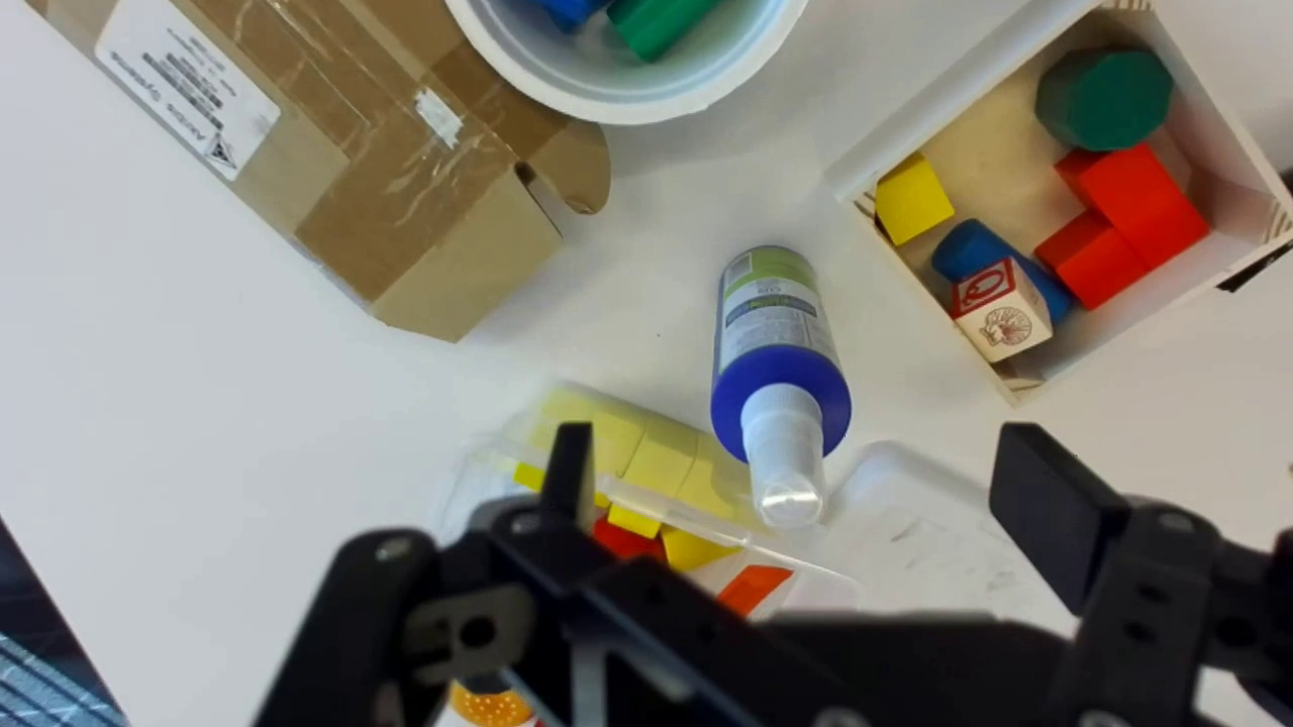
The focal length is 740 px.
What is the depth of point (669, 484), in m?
0.39
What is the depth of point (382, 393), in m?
0.45
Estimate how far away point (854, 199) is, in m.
0.31
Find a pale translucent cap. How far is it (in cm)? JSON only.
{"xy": [779, 412], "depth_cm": 24.8}
